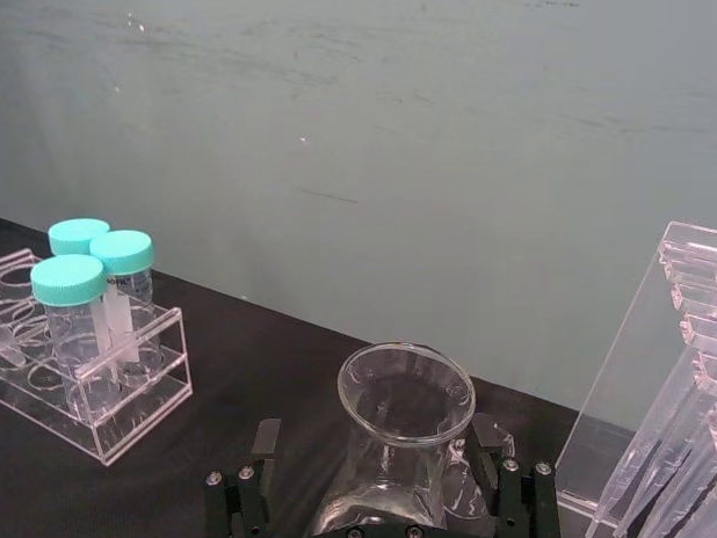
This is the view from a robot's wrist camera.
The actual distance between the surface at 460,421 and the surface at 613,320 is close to 60.9 centimetres.
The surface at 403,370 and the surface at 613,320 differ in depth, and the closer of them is the surface at 403,370.
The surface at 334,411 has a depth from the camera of 33.2 centimetres.
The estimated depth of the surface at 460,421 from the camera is 15.5 centimetres.
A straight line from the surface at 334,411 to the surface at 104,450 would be 15.0 centimetres long.
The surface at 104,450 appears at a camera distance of 27.9 centimetres.
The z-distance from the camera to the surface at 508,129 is 60.5 centimetres.
